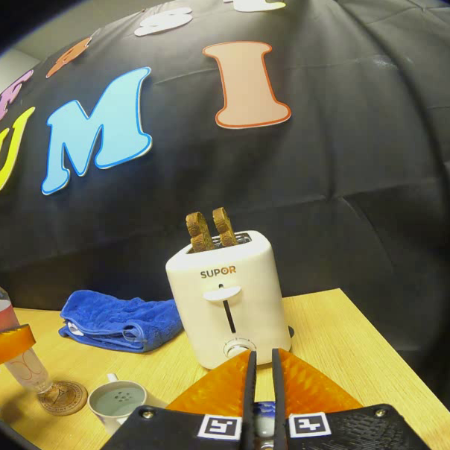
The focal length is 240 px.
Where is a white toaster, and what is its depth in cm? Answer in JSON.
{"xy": [225, 281], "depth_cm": 23.1}
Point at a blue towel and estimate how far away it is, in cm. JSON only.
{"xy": [109, 323], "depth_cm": 36.2}
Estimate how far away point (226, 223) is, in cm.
31.3
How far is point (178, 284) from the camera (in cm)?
23.5
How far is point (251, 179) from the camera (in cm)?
45.4
